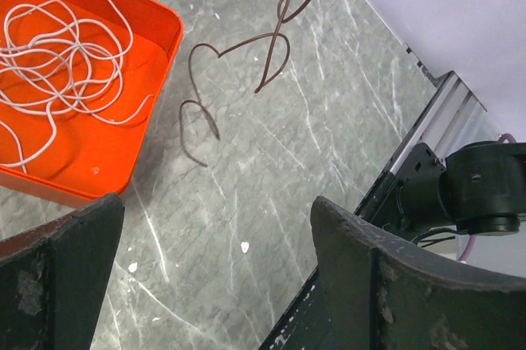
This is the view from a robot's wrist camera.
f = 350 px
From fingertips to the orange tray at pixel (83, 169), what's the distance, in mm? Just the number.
184
